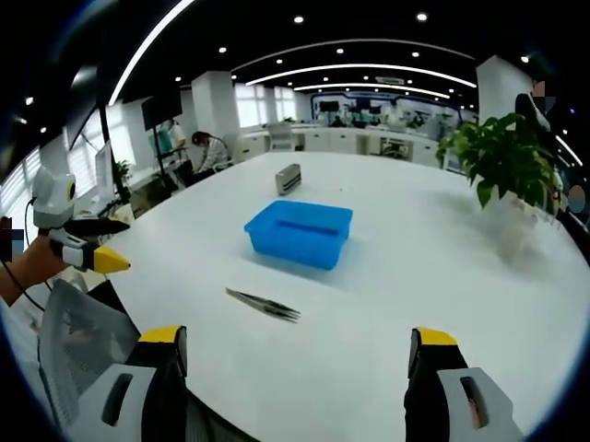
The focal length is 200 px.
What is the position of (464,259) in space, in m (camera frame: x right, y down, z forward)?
(0.328, 0.047, 0.278)

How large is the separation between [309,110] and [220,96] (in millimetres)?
3255

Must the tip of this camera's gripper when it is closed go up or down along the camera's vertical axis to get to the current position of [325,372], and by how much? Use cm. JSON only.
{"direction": "down", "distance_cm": 8.8}

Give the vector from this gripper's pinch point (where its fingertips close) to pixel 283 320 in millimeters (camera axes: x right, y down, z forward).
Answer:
(-22, 49, 110)

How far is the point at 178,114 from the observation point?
1295 mm

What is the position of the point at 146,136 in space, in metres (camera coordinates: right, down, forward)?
(-3.399, -2.225, 2.961)

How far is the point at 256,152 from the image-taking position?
321.1 centimetres

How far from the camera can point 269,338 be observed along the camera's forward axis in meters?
0.21

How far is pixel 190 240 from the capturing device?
0.41 meters

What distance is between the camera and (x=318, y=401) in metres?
0.14

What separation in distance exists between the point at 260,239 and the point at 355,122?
5.52 m

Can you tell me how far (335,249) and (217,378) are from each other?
0.23 metres

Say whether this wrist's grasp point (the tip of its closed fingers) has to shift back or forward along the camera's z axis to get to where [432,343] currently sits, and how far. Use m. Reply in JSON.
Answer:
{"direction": "back", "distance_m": 0.058}

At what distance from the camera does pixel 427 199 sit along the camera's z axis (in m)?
0.49

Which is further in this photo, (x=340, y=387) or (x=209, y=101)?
(x=209, y=101)

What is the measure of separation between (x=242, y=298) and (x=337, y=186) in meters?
0.46

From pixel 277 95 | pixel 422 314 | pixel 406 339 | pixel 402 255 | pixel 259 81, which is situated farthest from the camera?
pixel 277 95

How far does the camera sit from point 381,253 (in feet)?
1.06

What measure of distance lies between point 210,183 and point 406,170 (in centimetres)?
86.7

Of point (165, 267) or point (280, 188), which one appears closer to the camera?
point (165, 267)

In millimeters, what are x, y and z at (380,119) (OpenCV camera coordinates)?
(2232, -3139, 4229)

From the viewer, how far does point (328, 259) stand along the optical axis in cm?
29.0

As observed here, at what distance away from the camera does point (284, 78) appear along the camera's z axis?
14.976 feet

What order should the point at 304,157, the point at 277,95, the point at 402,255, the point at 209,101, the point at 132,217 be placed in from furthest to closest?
the point at 277,95 → the point at 209,101 → the point at 304,157 → the point at 132,217 → the point at 402,255

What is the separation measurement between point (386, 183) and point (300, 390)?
64.0cm

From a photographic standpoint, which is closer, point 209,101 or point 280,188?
point 280,188

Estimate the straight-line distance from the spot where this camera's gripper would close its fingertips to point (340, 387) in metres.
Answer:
0.11
